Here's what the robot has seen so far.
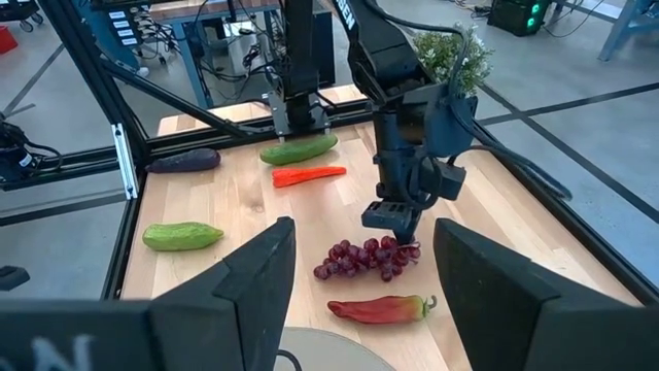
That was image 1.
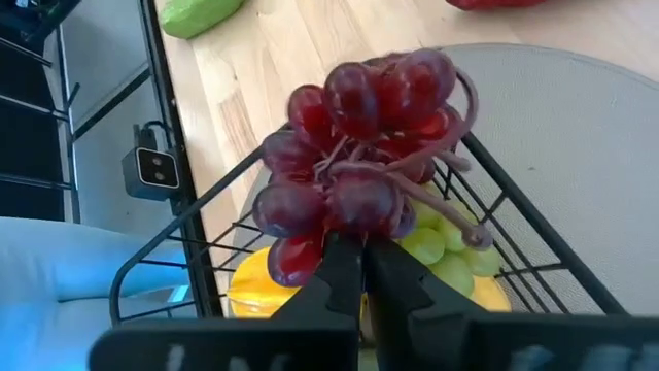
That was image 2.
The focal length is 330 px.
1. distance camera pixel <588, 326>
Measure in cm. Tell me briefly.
Roughly 3.4 centimetres from the viewpoint.
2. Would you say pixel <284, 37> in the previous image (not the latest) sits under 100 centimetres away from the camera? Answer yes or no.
yes
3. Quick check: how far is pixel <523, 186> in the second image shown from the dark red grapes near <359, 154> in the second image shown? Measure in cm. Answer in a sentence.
I'd say 15.9 centimetres.
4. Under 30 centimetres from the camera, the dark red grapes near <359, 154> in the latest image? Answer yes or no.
yes
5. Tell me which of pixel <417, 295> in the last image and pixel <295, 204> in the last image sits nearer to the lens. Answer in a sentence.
Pixel <417, 295> in the last image is nearer the lens.
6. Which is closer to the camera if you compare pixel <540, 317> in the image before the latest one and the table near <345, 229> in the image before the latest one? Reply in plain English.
Should be pixel <540, 317> in the image before the latest one.
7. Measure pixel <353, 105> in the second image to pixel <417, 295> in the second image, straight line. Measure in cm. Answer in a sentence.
It's about 5.8 centimetres.
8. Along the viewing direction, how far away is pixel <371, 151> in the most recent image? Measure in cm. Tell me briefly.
Close to 10.8 centimetres.
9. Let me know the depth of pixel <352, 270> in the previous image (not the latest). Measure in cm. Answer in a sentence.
I'd estimate 48.4 centimetres.
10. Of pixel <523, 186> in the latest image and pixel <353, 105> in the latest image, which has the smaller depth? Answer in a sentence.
Pixel <353, 105> in the latest image is in front.
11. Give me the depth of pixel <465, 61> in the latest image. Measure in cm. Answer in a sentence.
The depth is 25.0 centimetres.
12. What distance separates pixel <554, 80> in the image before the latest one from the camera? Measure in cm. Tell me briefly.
Close to 268.6 centimetres.
